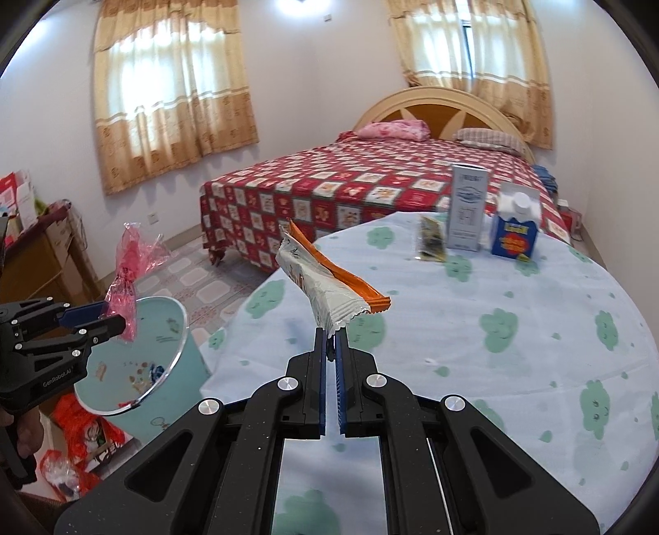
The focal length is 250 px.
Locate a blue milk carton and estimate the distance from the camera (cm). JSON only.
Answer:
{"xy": [517, 231], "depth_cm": 30.0}

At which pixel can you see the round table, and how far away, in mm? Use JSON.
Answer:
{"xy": [515, 350], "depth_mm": 194}

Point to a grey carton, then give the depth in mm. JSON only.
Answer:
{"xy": [468, 206], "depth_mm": 325}

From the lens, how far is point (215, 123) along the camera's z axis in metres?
1.886

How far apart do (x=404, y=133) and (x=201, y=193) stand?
168.2 cm

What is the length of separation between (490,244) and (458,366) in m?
0.249

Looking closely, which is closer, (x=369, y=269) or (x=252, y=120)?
(x=369, y=269)

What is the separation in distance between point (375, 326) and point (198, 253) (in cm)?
194.6

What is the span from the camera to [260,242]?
44.85 inches

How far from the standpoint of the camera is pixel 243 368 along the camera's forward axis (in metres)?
0.210

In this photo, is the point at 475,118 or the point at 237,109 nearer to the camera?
the point at 475,118

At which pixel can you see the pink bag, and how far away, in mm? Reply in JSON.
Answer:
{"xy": [128, 268], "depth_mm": 188}

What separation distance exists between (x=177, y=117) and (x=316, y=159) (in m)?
1.387

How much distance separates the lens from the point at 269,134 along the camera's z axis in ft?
7.938

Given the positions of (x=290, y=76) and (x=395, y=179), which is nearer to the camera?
(x=395, y=179)

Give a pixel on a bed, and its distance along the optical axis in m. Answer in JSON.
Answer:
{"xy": [350, 181], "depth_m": 0.759}

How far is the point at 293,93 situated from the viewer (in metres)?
2.426

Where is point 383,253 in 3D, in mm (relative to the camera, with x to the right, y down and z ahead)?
(84, -25, 363)

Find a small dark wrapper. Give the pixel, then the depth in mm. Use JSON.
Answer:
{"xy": [431, 239], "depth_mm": 358}

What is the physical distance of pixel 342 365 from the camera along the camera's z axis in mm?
89

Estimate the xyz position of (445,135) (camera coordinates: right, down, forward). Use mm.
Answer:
(1163, -1308, 2022)

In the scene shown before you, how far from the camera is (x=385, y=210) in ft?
2.082

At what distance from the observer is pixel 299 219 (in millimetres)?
883
